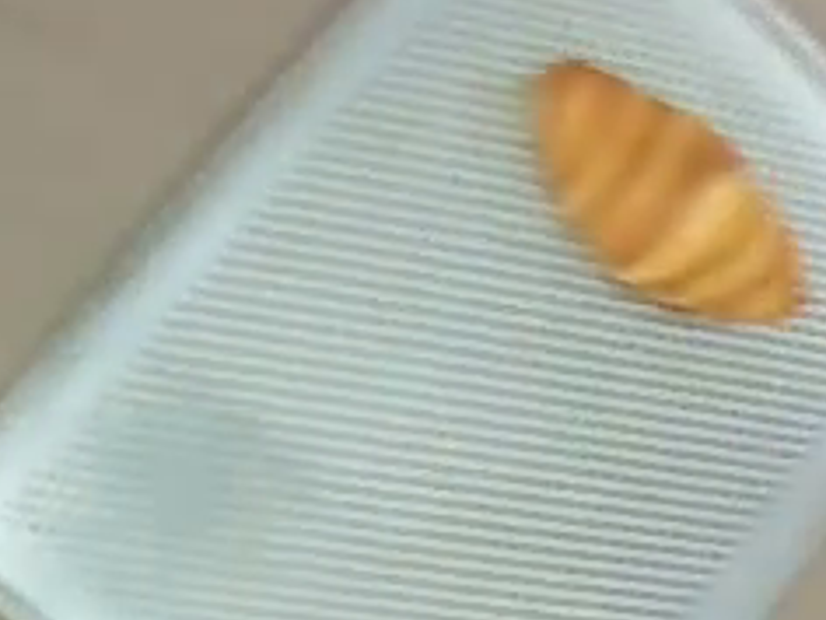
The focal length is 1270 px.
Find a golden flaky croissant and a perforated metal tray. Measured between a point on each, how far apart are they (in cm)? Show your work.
Golden flaky croissant: at (666, 204), depth: about 48.6 cm
Perforated metal tray: at (404, 513), depth: about 52.2 cm
Difference across the image: about 16.0 cm
Depth difference = 52.2 - 48.6 = 3.6 cm
Straight-line distance = sqrt(difference across the image^2 + depth difference^2) = sqrt(16.0^2 + 3.6^2) = 16.4 cm
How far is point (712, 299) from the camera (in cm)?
50.7
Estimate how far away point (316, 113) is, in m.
0.514
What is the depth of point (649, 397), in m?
0.533
